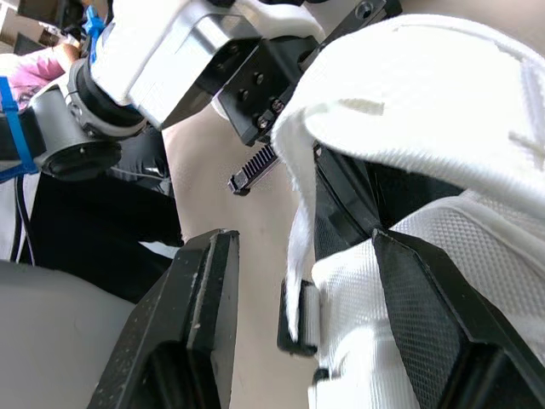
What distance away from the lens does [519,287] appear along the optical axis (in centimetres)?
8.0

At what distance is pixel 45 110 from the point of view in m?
0.242

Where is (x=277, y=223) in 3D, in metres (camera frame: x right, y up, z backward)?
(0.003, -0.013, -0.231)

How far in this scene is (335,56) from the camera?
0.080 metres

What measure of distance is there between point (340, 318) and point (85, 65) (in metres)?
0.232

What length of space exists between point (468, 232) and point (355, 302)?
4.0cm

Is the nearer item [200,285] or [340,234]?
[200,285]

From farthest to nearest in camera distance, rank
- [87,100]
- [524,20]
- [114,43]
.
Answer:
1. [87,100]
2. [524,20]
3. [114,43]

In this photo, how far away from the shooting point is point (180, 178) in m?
0.337

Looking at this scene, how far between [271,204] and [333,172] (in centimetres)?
10.6

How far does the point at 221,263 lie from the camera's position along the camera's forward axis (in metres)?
0.073

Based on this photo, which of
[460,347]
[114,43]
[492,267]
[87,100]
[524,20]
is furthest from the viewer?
[87,100]

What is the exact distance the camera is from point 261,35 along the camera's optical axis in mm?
130

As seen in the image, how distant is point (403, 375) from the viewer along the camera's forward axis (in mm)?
88

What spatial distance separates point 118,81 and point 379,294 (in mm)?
113

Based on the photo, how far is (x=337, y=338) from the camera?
0.112 m

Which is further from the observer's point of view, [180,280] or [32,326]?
[32,326]

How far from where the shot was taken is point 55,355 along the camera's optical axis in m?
0.233

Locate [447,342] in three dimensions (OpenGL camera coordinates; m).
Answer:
(0.033, -0.026, -0.062)

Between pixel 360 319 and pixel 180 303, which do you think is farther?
pixel 360 319

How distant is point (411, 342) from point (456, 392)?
0.61 inches

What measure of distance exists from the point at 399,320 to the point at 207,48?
97 millimetres

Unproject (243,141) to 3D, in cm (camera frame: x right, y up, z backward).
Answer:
(-1.3, 2.9, -14.9)
